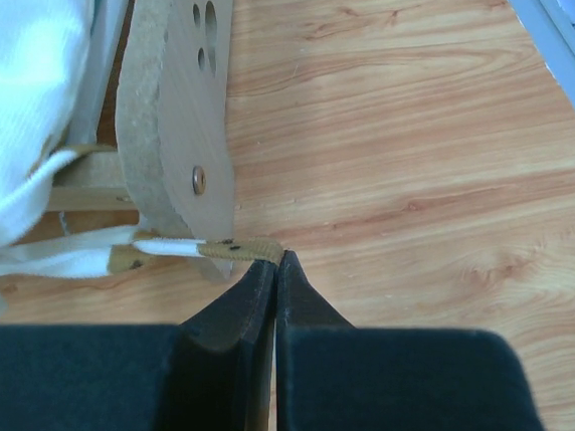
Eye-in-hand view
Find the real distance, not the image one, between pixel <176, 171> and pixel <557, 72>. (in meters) Looks like 0.319 m.
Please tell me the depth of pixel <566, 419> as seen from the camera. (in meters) The camera is 0.212 m from pixel <566, 419>.
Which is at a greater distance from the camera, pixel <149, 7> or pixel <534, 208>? Pixel <534, 208> lies farther out.
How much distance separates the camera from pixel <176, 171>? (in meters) Looks like 0.143 m.
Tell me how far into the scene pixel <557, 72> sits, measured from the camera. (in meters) Approximately 0.304 m.
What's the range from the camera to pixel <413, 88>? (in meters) I'd say 0.295 m.
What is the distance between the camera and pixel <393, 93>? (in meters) About 0.294 m from the camera.
